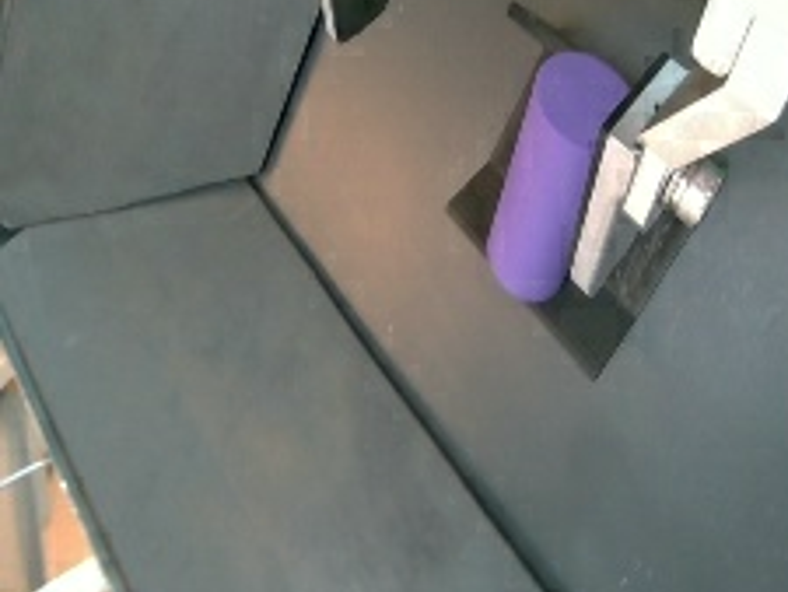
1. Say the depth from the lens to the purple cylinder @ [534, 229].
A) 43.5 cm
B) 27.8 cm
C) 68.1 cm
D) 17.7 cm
B) 27.8 cm
